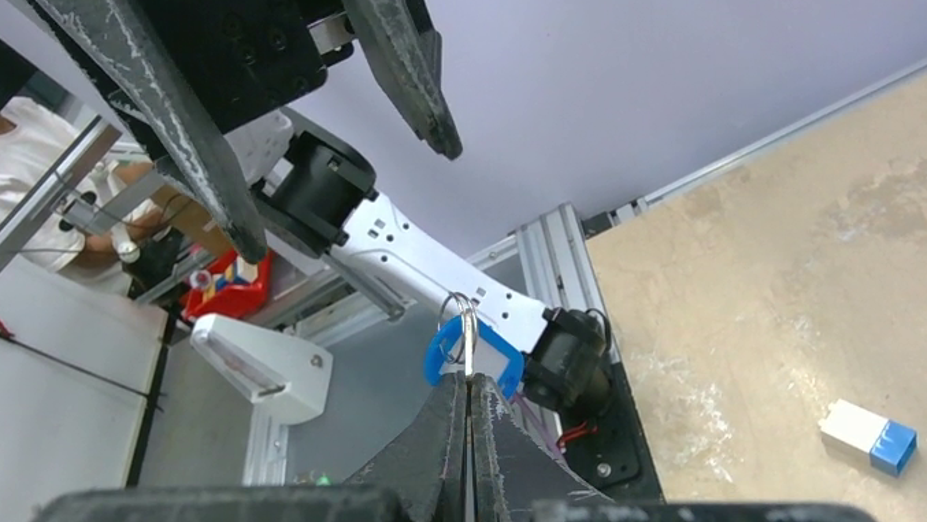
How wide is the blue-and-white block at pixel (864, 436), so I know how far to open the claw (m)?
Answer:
Probably around 0.040 meters.
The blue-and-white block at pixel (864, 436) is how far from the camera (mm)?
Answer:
466 millimeters or so.
